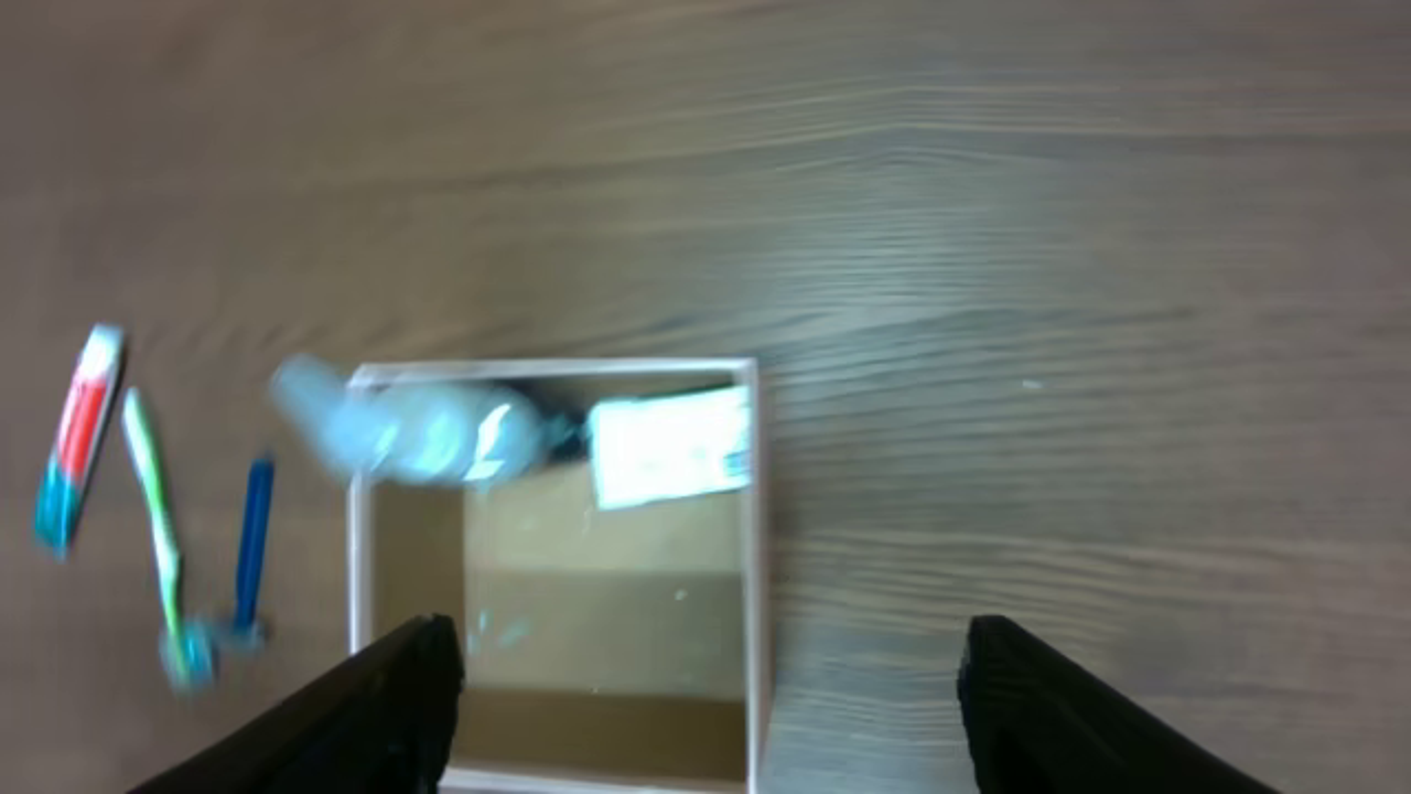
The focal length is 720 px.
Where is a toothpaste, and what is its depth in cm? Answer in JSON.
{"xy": [100, 360], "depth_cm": 46.2}
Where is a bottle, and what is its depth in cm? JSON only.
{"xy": [419, 433], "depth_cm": 28.9}
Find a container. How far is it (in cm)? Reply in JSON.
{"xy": [605, 603], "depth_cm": 41.3}
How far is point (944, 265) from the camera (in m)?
0.39
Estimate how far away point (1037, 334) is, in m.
0.38
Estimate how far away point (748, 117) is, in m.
0.41
